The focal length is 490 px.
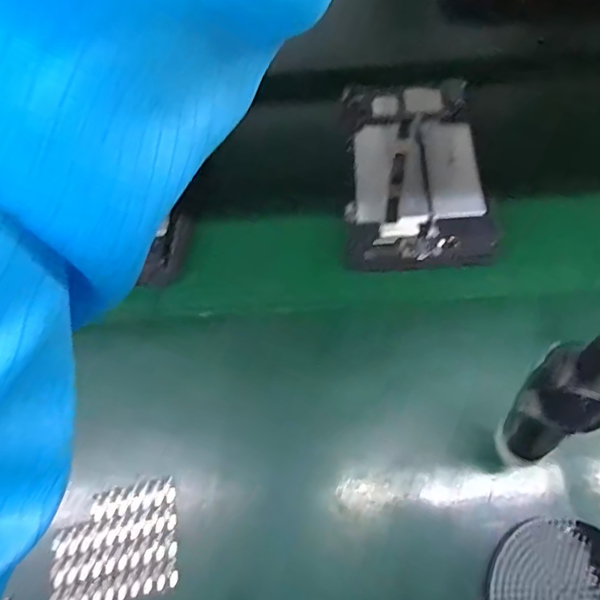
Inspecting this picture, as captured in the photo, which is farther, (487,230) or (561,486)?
(487,230)

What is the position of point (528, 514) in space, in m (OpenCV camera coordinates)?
(0.182, 0.163, 0.381)

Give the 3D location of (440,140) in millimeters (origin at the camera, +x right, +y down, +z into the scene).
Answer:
(161, -180, 508)

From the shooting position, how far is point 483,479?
0.41m

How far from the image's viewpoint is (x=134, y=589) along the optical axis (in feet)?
1.41

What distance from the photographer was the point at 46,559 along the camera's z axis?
0.45 m

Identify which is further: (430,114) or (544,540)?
(430,114)

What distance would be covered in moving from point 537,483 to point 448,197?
271mm

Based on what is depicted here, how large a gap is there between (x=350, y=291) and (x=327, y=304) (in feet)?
0.09

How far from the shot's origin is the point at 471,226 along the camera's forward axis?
0.46 m

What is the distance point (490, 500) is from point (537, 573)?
56 millimetres

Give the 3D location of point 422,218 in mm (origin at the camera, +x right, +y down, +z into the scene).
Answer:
(129, -86, 477)

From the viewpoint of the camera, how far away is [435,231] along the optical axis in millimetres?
468

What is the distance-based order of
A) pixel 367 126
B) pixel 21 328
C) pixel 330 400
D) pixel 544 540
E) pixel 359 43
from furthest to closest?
pixel 359 43 → pixel 367 126 → pixel 330 400 → pixel 544 540 → pixel 21 328

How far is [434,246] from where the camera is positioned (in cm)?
46.4

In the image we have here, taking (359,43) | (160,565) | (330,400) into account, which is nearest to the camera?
(160,565)

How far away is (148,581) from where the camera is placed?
42.9cm

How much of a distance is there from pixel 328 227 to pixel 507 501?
0.952ft

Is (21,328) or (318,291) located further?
(318,291)

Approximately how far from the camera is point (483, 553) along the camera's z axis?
38.1 centimetres

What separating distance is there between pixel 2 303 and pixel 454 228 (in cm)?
42.4

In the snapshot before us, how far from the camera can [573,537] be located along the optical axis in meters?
0.37

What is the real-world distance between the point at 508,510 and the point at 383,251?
0.24m
